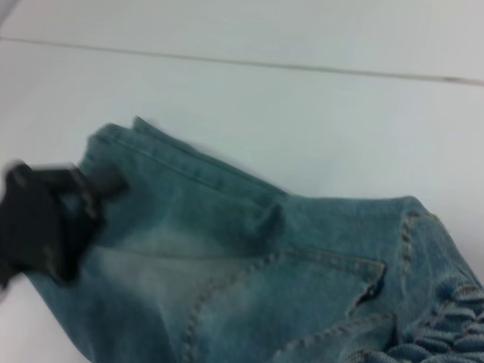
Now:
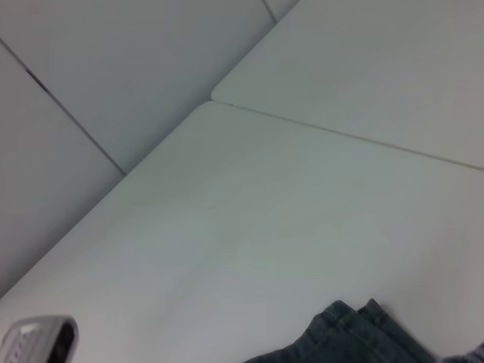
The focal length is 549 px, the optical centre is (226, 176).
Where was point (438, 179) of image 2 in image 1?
[225, 83]
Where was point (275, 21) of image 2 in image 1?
out of view
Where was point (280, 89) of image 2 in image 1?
[70, 18]
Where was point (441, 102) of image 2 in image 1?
[223, 6]
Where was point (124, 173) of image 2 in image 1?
out of view
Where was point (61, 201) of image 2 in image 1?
out of view
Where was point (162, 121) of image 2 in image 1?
out of view
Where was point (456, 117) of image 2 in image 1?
[237, 19]
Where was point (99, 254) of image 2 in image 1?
out of view
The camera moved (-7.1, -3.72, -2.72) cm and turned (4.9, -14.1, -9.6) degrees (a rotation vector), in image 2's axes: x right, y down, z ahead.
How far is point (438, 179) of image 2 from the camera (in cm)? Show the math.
In image 1: (225, 83)
Lens distortion: small
With the camera's turn undone = (225, 83) rotated by (-4.9, 14.1, 9.6) degrees = (374, 141)
Disparity in x = 374 - 438 = -64 px
Pixels from centre = 374 - 226 = 148 px
Depth = (focal length * move right - pixels from centre * move ahead) / disparity = (549 * (-7.1) - 148 * (-2.72)) / (-64) = (-3897.9 - (-402.56)) / (-64) = -3495.34 / (-64) = 54.6 cm
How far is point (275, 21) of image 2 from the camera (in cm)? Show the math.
In image 1: out of view, so can't triangulate
Estimated depth ~ 102.5 cm
